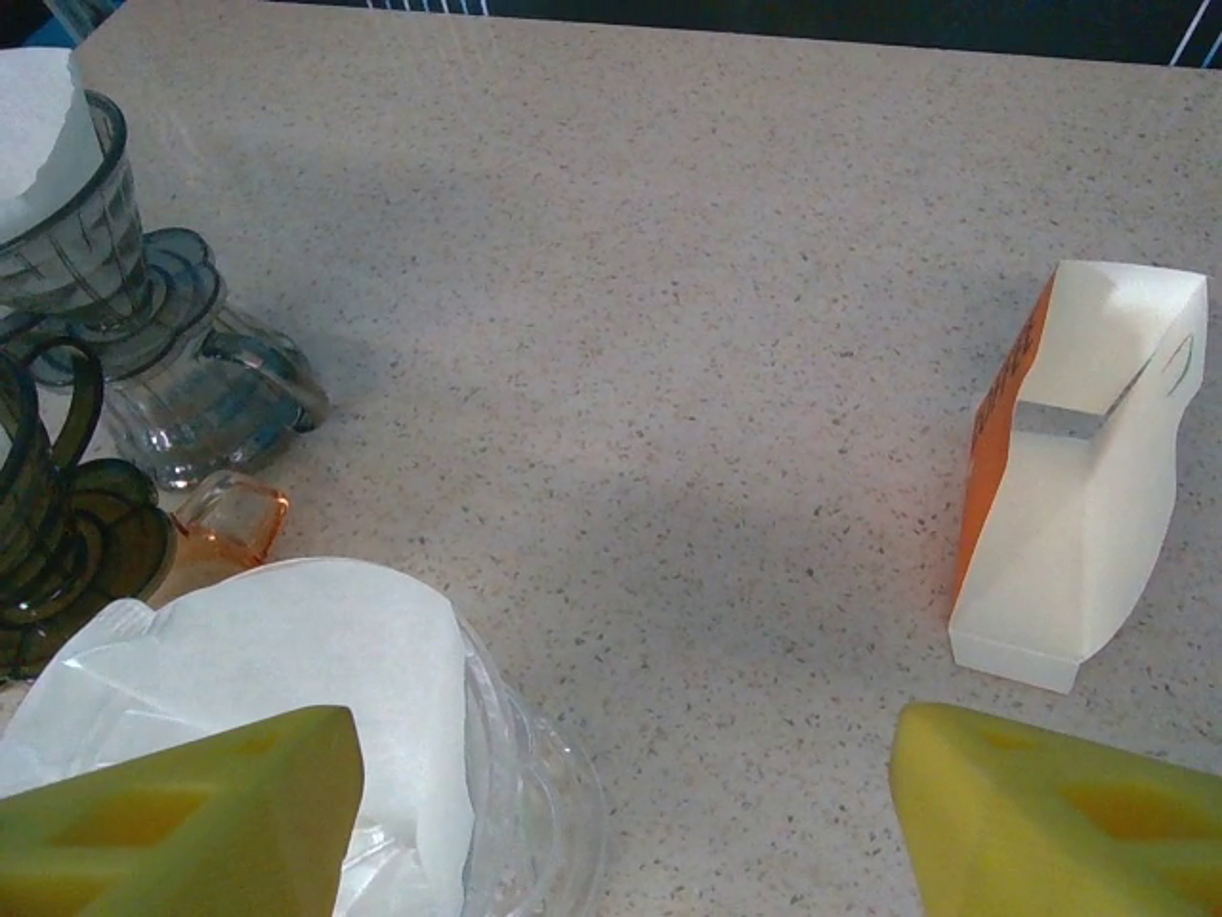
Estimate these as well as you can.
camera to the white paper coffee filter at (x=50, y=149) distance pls Roughly 25.5 centimeters.
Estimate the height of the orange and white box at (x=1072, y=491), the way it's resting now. It stands 10.7 centimeters high.
